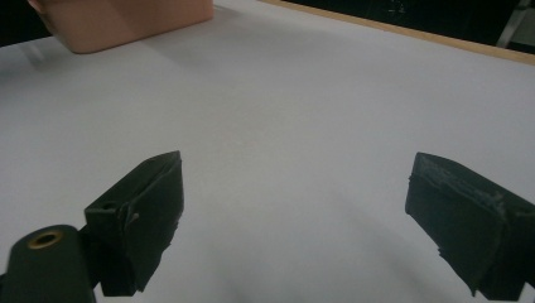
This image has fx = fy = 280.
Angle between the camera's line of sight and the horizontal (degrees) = 42
